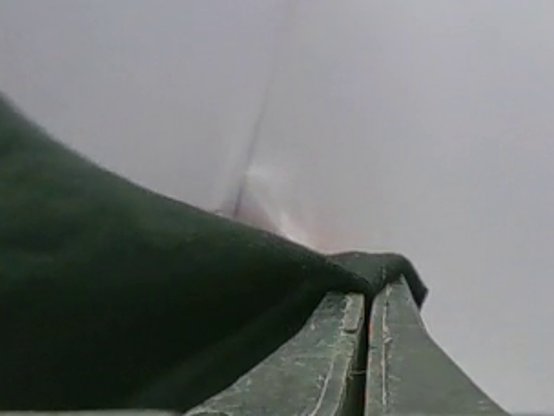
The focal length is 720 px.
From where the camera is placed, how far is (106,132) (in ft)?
3.31

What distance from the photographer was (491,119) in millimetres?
799

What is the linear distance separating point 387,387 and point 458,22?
0.79 meters

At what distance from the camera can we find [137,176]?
3.553 feet

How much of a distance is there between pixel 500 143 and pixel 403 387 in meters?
0.76

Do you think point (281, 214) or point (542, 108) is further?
point (281, 214)

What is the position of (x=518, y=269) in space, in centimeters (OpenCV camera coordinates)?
(28.2, 7.2, 80.8)

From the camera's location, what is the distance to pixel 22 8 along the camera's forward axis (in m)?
0.85

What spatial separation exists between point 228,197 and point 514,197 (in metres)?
0.56

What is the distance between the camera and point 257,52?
1.08 meters

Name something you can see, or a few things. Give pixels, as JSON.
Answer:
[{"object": "black cloth", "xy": [20, 274]}]

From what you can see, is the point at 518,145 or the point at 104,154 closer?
the point at 518,145

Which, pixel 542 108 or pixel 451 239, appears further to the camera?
pixel 451 239

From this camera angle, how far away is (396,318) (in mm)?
111

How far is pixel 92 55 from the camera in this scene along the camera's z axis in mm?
929

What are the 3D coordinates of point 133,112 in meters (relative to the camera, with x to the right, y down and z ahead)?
(-0.189, -0.130, 1.013)

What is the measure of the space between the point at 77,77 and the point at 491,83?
507mm

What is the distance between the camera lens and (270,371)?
0.09m
